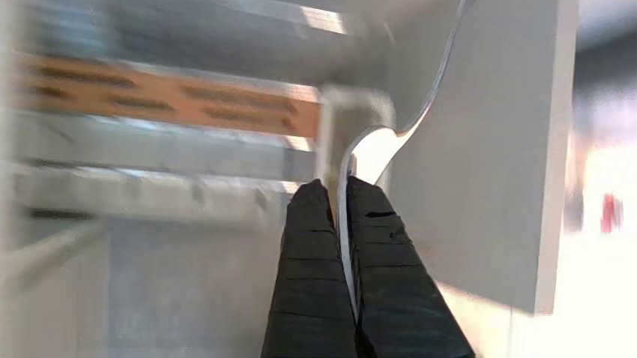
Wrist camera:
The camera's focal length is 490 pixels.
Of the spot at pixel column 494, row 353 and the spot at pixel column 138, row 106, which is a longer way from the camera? The spot at pixel column 494, row 353
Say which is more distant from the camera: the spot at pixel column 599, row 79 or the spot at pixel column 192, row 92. The spot at pixel column 599, row 79
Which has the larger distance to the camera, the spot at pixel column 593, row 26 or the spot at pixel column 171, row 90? The spot at pixel column 593, row 26
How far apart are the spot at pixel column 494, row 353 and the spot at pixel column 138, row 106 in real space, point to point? About 113.2 centimeters
